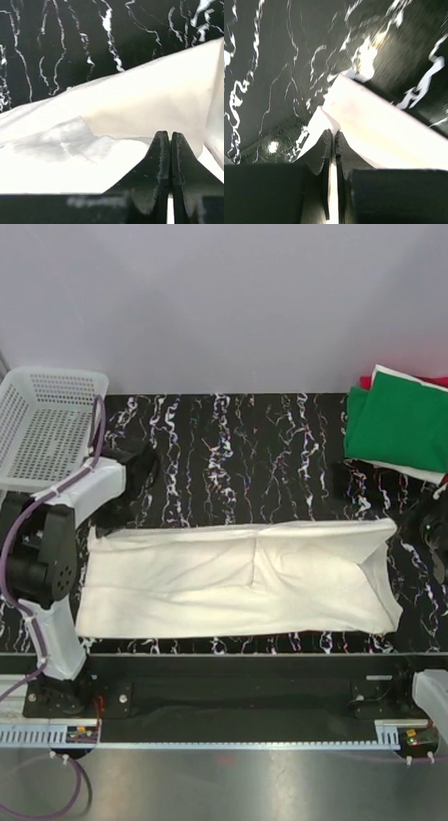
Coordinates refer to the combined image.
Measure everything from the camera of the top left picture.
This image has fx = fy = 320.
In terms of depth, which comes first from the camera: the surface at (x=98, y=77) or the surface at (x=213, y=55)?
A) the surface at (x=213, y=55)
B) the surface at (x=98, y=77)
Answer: A
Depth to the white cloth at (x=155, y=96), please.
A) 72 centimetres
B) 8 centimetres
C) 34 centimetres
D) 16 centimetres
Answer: C
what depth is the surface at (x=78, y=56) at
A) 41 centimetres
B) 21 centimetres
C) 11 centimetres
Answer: A
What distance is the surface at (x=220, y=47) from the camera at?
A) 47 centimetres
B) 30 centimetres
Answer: B
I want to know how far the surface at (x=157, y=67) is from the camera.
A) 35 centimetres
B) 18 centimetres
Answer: A
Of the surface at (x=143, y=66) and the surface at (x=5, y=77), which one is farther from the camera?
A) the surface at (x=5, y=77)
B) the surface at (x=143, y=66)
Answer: A
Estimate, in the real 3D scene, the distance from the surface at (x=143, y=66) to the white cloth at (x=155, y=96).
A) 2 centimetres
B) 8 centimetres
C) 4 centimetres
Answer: C
